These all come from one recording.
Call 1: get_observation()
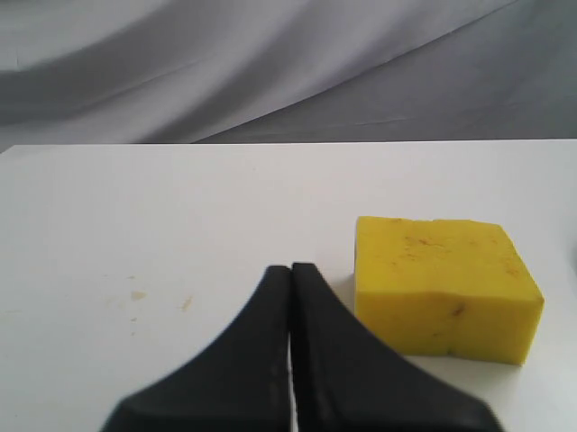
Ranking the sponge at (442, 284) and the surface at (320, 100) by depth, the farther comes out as the surface at (320, 100).
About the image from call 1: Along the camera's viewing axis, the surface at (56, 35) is 103.6 centimetres out.
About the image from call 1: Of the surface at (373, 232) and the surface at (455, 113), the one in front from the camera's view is the surface at (373, 232).
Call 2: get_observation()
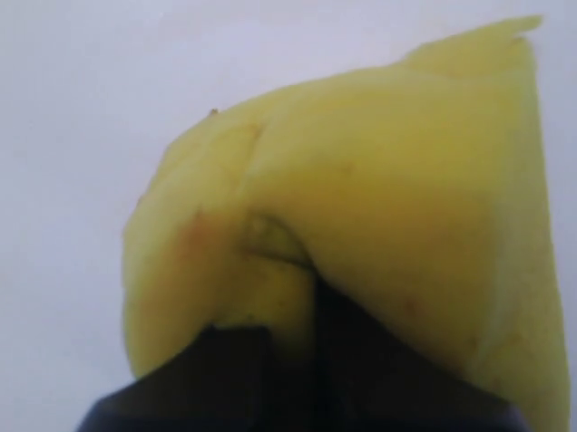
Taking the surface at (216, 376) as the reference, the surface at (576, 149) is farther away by 3.9 centimetres.
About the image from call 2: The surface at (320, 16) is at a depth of 10.4 centimetres.
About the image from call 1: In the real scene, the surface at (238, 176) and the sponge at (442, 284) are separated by 35.3 centimetres, point to point.
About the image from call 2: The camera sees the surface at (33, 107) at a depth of 12.7 centimetres.
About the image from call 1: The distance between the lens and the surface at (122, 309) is 39.0 centimetres.
